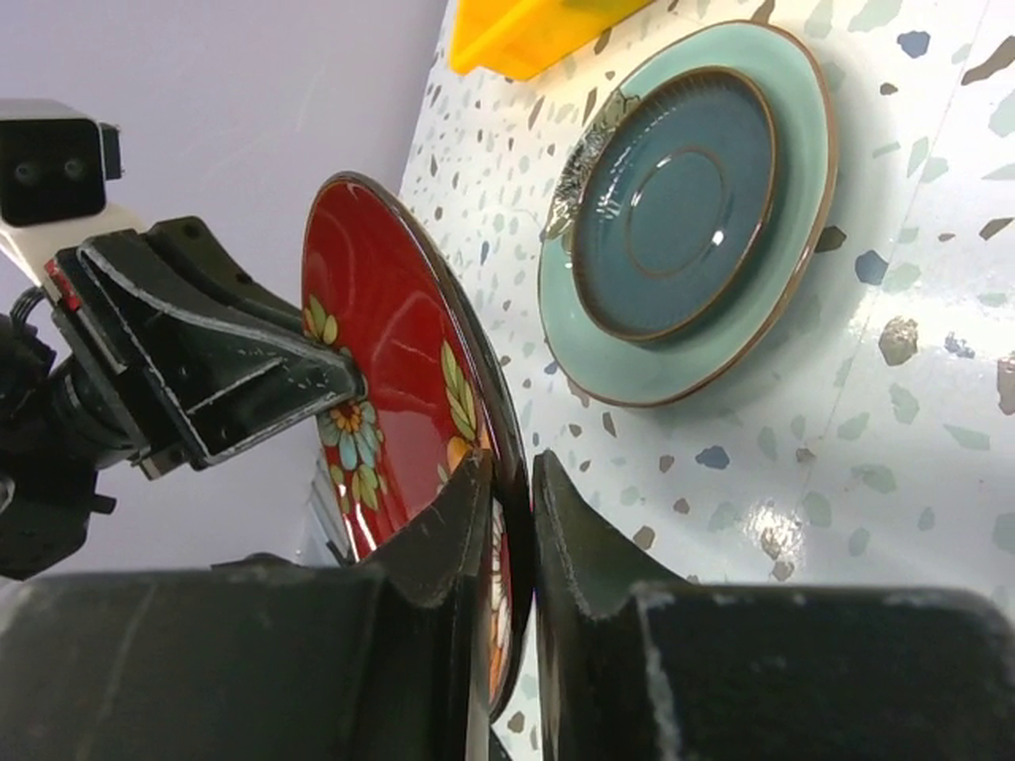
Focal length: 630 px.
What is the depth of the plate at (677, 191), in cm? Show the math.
Real size ~ 13.8 cm
Edge pixels: (658, 338), (688, 72)
Size in the image = sqrt((688 - 658)**2 + (338 - 72)**2) = 268 px
Depth = focal length * real size / size in the image = 630 * 13.8 / 268 = 32.4 cm
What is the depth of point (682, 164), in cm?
32.4
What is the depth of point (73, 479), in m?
0.320
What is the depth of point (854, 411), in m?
0.245
